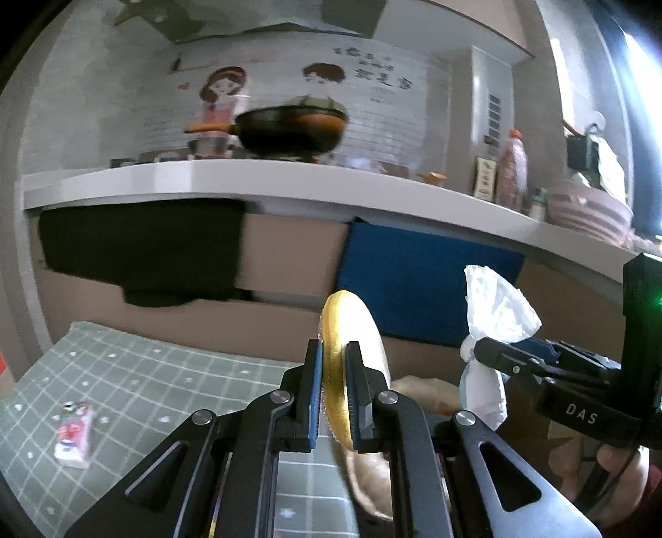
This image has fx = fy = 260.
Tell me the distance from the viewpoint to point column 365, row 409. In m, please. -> Roughly 0.068 m.
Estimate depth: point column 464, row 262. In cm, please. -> Roughly 41.6 cm.
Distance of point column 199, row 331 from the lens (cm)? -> Roughly 43.6 cm.
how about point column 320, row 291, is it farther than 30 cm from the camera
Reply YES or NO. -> YES.
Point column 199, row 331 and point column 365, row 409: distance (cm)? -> Roughly 45.8 cm.
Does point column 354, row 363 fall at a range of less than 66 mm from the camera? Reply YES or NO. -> NO.
